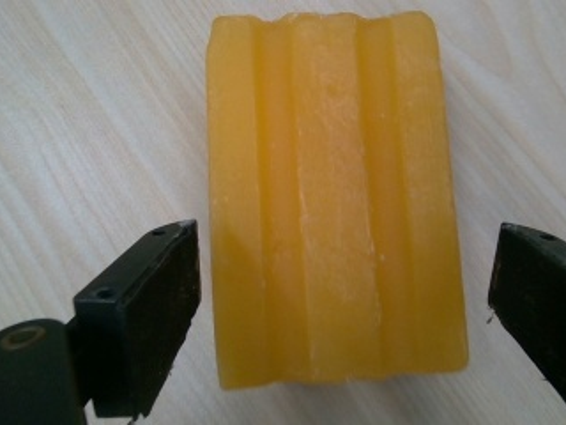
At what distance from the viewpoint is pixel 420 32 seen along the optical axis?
0.112m

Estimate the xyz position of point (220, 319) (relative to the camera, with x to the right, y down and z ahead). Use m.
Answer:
(-0.017, 0.029, 0.107)

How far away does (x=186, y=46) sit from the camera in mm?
143

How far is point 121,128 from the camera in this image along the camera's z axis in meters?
0.141

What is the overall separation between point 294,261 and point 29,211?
0.099 meters

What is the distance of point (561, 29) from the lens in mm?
140

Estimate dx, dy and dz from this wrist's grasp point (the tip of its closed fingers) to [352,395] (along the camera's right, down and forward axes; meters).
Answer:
(0.009, 0.056, 0.021)

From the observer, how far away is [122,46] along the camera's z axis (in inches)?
5.66

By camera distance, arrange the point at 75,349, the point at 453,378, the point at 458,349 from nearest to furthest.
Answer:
1. the point at 75,349
2. the point at 458,349
3. the point at 453,378

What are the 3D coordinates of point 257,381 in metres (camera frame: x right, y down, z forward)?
(-0.007, 0.046, 0.105)

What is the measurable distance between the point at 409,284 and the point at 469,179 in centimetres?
5.6

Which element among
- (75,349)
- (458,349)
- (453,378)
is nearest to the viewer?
(75,349)

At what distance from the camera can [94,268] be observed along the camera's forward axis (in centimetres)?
13.8

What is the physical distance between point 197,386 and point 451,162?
0.121 meters

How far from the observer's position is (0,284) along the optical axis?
0.452 ft

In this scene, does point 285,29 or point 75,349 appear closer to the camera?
point 75,349

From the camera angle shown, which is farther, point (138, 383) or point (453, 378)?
point (453, 378)

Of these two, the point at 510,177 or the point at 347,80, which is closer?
the point at 347,80

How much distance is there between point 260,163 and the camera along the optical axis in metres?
0.110

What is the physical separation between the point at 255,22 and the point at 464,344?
112 millimetres

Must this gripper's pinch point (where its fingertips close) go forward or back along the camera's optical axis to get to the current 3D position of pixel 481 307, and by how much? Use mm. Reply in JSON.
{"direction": "forward", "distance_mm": 22}

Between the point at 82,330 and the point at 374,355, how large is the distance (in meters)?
0.072

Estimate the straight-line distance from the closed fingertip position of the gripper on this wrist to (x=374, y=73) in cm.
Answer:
5.1

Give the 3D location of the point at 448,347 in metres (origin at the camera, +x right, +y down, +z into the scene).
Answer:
(0.045, 0.037, 0.102)

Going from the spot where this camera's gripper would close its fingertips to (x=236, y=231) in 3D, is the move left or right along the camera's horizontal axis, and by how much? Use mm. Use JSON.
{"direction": "left", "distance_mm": 29}

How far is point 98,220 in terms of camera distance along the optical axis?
0.139 meters

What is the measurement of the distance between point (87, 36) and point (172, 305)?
11.6cm
